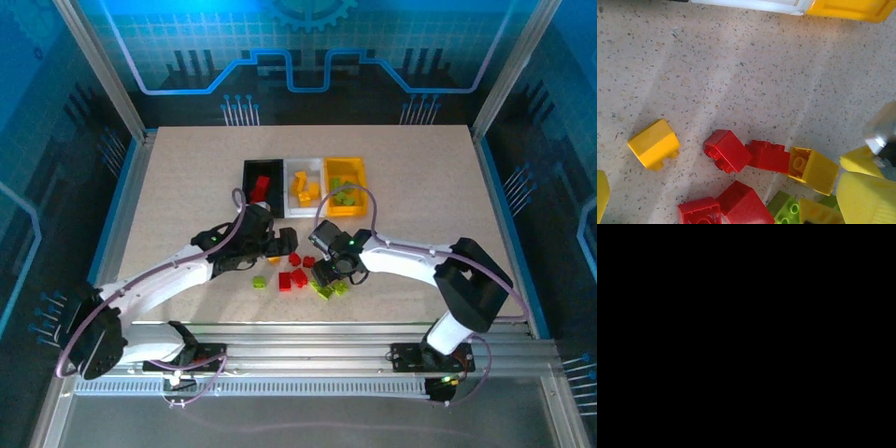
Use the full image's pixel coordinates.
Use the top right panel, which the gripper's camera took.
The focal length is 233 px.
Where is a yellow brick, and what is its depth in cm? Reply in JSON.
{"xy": [654, 143], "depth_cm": 16.9}
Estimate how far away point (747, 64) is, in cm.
24.0
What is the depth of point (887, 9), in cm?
26.8
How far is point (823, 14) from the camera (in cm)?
24.5
